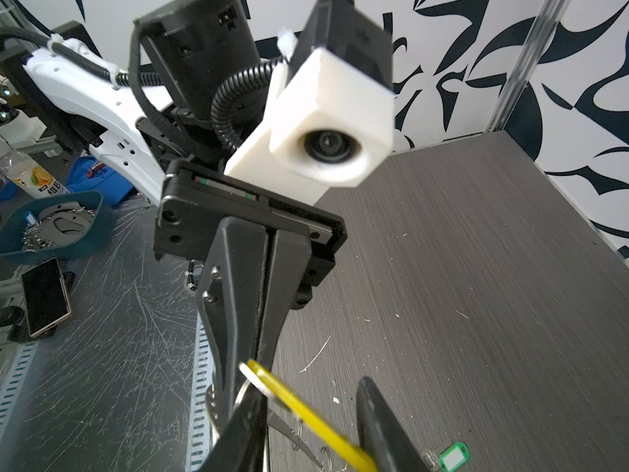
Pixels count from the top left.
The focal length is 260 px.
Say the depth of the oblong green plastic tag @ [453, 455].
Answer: About 37.7 centimetres.
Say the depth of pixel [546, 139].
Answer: About 65.5 centimetres.
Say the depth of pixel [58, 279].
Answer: About 57.9 centimetres.
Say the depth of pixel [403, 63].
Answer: About 62.5 centimetres.
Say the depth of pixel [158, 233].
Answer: About 13.2 centimetres.
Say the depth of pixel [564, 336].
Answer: About 45.0 centimetres.
